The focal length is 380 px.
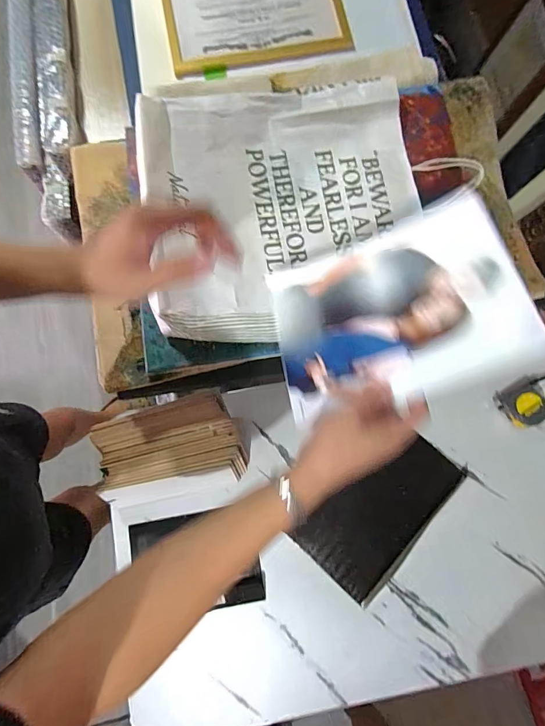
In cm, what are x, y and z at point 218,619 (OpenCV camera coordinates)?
(-8.2, 39.4, 57.9)

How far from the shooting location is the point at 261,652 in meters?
0.566

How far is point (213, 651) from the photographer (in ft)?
1.873

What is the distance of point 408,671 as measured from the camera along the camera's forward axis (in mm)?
553

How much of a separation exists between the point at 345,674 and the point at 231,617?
0.189 meters

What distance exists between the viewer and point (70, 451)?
3.286 ft

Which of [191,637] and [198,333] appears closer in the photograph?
[198,333]

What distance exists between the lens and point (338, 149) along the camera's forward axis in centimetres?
57.8

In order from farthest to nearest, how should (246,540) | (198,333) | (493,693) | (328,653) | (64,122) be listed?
(493,693) → (64,122) → (328,653) → (198,333) → (246,540)

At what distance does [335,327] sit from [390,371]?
85 mm

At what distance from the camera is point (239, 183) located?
0.556m

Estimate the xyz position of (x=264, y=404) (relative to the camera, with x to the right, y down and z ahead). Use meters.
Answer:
(-0.014, 0.071, 0.646)

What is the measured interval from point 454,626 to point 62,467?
92.5 centimetres

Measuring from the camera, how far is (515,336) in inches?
13.44

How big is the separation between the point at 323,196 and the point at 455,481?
1.635 ft

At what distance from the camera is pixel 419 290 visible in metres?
0.409

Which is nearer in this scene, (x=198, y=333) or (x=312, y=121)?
(x=198, y=333)

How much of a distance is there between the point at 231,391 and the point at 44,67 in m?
0.620

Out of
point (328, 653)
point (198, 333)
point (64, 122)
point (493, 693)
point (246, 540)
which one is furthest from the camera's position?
point (493, 693)

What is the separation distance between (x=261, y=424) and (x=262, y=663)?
0.354 m

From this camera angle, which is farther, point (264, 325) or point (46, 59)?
point (46, 59)

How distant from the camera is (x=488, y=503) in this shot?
0.600m

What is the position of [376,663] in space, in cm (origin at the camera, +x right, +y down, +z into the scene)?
(15.7, 45.3, 56.1)
